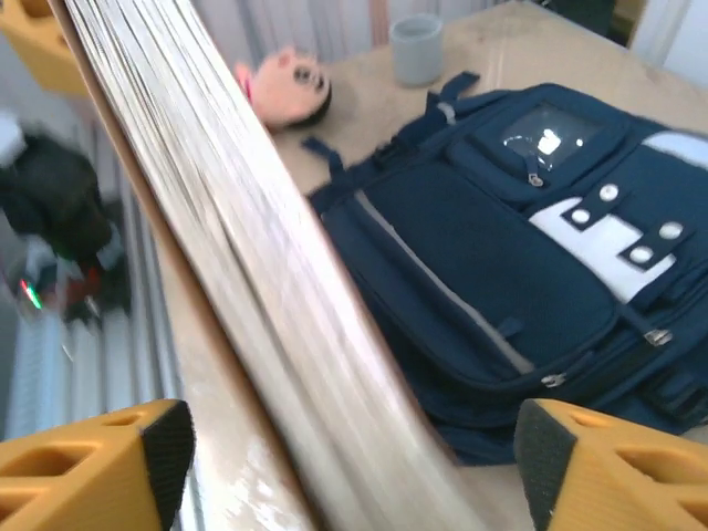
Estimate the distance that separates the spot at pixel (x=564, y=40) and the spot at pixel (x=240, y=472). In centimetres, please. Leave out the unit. 74.2
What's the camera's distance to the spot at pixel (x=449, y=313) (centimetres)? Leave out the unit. 32.7
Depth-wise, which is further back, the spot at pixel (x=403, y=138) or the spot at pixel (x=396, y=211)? spot at pixel (x=403, y=138)
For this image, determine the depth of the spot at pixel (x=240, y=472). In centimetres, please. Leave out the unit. 34.1
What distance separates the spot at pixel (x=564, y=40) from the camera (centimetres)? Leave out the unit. 67.5
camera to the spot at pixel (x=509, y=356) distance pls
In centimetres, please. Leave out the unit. 30.0
